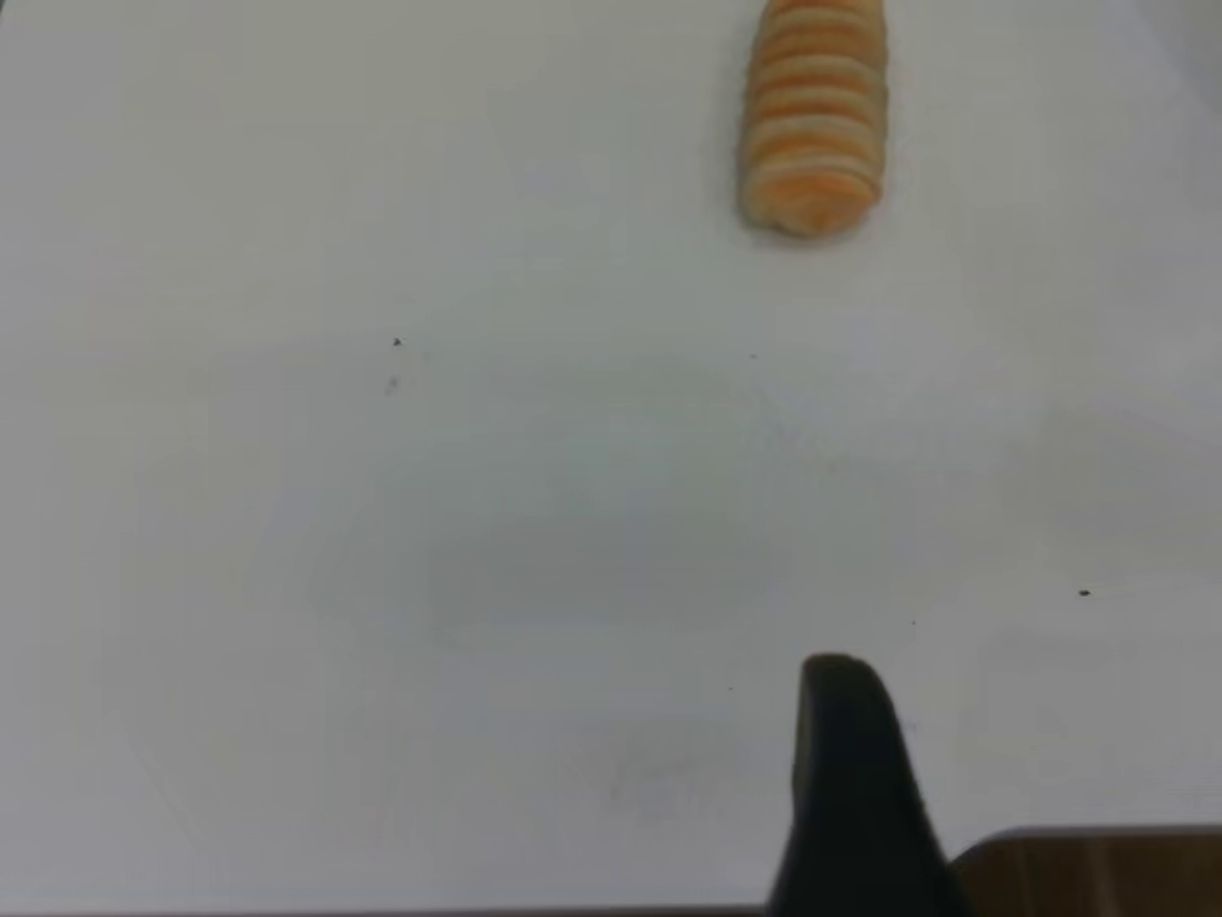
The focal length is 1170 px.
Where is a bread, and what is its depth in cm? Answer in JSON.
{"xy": [816, 94], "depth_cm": 52.1}
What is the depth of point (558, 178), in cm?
55.3
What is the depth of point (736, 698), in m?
0.444
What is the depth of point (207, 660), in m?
0.446
